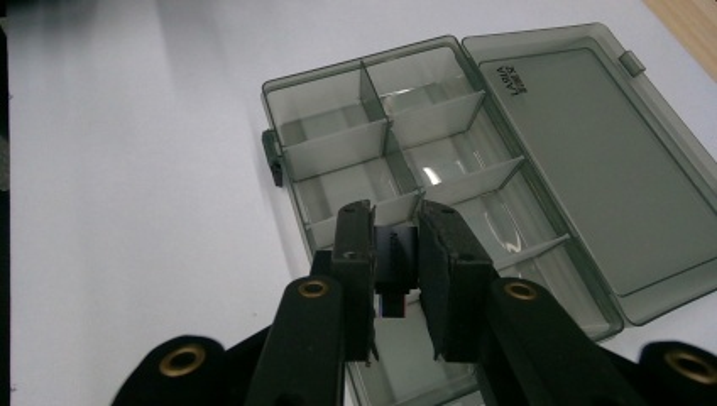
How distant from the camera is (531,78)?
0.881 ft

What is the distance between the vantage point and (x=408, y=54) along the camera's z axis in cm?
23.9

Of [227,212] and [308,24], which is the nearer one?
[227,212]

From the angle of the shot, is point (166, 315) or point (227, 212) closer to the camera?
point (166, 315)

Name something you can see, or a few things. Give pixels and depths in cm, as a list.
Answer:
- small dark block (394, 274): 8.2 cm

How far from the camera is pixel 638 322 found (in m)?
0.201

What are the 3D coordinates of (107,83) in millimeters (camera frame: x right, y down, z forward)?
(-189, -90, 275)

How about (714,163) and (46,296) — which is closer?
(46,296)

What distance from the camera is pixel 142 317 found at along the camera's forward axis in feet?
0.693

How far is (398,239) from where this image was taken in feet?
0.283

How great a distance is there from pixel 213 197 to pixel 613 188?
0.263 meters

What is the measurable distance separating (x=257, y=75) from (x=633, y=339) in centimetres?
30.0

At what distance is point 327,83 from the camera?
0.238 meters

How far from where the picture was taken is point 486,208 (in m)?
0.236

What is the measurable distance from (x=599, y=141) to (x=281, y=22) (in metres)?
0.258

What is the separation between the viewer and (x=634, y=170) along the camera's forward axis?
0.247 metres

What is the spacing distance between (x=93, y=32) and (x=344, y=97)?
217 mm

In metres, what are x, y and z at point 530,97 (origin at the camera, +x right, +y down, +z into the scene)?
(0.124, -0.076, 0.263)
